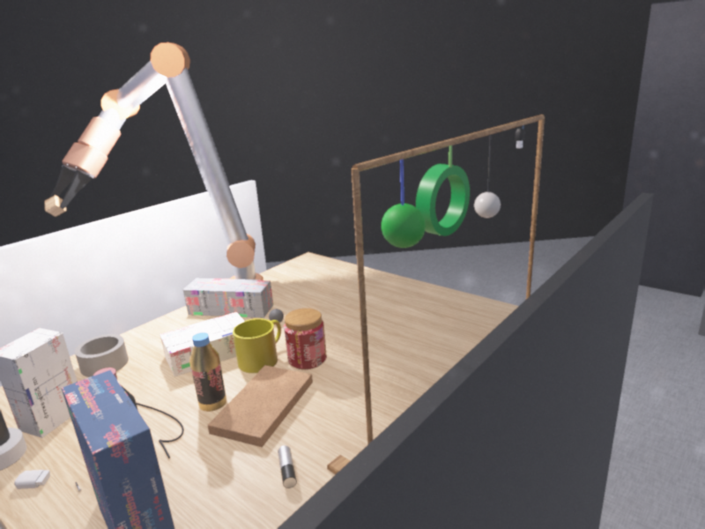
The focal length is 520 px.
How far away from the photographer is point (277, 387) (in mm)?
970

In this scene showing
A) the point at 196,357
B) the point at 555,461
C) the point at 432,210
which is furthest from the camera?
the point at 196,357

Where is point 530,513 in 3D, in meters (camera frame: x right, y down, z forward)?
(0.259, 0.363, 0.753)

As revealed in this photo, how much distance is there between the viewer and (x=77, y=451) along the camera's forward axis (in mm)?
866

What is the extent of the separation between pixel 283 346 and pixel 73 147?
0.76 m

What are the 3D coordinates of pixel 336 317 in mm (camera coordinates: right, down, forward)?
(-40, 130, 1261)

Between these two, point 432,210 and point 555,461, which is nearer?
point 432,210

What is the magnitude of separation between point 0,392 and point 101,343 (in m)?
0.20

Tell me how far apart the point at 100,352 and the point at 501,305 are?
940 mm

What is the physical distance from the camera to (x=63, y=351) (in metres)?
0.93

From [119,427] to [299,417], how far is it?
380mm

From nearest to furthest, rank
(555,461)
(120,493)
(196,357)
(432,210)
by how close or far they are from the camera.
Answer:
(120,493) → (432,210) → (555,461) → (196,357)

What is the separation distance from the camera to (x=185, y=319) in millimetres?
1299

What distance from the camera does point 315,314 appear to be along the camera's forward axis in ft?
3.46

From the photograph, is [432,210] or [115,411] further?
[432,210]

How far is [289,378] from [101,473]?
18.06 inches

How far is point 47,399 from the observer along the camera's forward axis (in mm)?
905

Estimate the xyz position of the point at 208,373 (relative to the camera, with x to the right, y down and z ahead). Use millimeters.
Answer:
(-256, 194, 919)

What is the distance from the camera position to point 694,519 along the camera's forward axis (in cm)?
154.6

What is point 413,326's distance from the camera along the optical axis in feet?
3.93

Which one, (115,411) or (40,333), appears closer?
(115,411)

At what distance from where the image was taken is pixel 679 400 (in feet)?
6.75

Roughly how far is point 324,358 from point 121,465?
0.54 m
